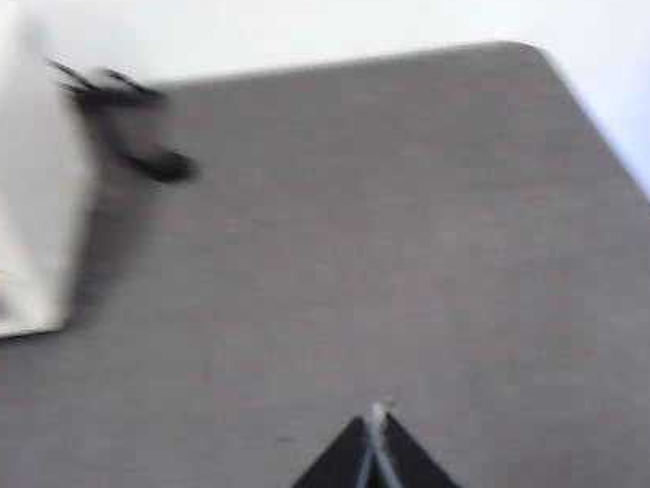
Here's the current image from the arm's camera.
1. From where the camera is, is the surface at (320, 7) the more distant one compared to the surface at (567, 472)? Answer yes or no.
yes
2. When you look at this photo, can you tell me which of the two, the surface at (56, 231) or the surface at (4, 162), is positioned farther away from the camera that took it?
the surface at (56, 231)
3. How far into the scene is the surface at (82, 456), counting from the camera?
approx. 51.0 centimetres
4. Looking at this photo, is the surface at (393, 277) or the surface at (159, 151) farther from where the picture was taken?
the surface at (159, 151)
